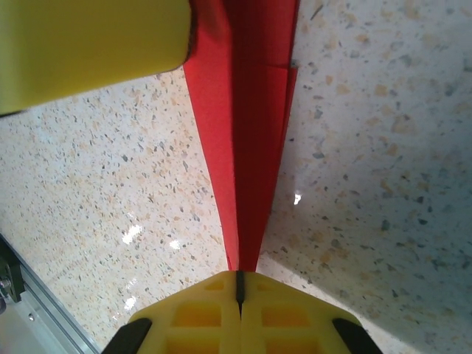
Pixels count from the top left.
| claw tip to the red paper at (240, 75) distance | 65 millimeters |
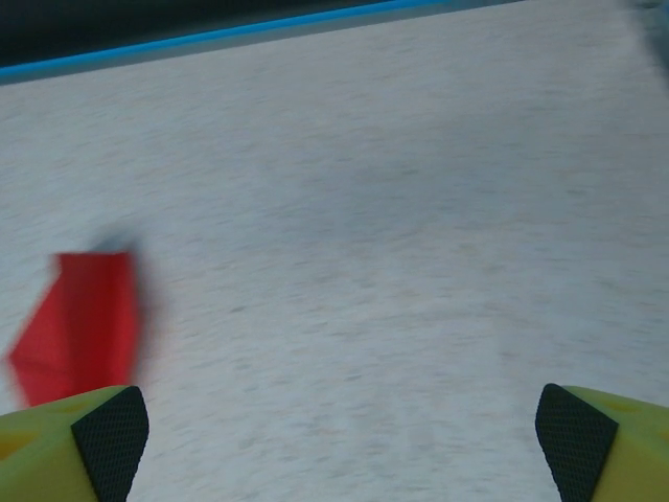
| claw tip to the red paper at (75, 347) distance | 275 millimeters |
